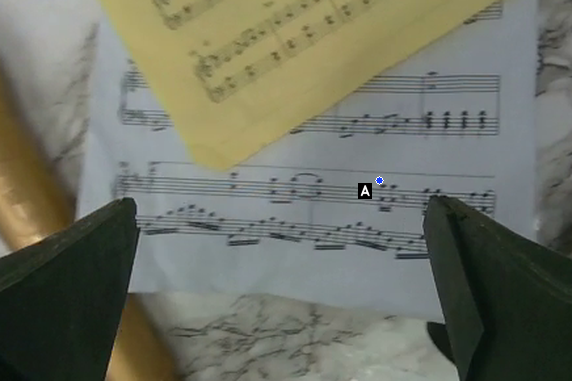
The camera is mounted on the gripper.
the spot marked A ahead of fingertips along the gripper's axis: 0.060 m
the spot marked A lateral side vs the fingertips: right
